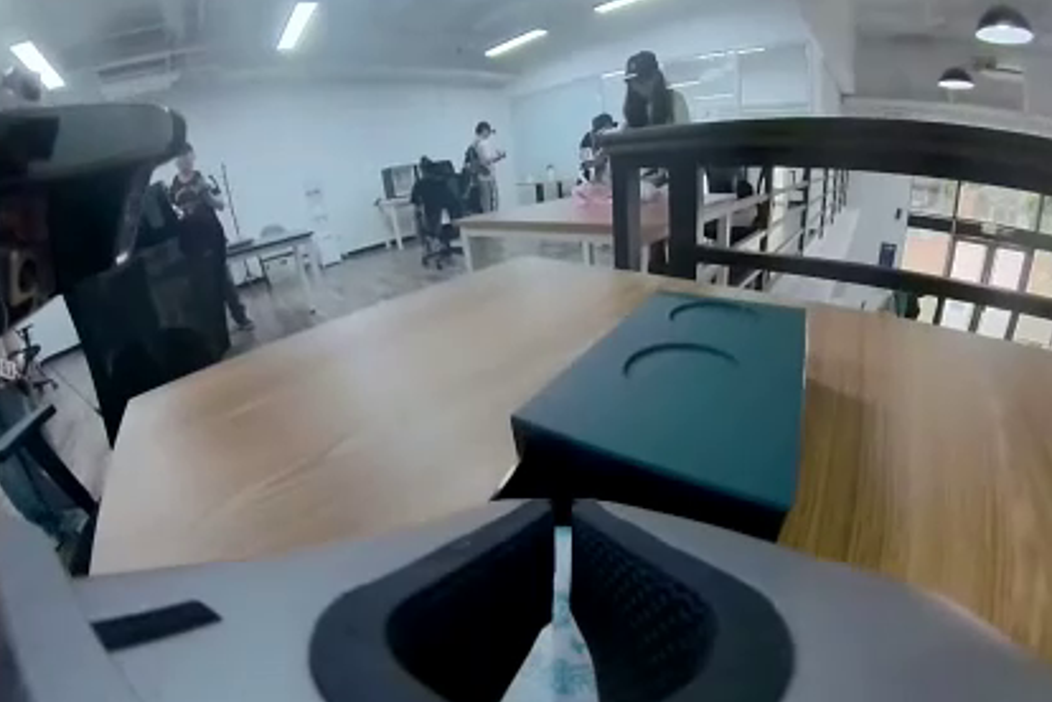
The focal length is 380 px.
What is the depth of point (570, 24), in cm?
560.8
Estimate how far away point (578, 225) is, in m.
1.372
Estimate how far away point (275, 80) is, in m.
4.297
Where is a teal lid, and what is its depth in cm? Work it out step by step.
Location: (687, 390)
Edge pixels: (548, 386), (802, 425)
Size in pixels = √((802 − 548)² + (425 − 386)²) = 257 px
Actual size ≈ 15.3 cm
Distance = focal length × actual size / size in pixels = 380 × 15.3 / 257 = 22.6 cm
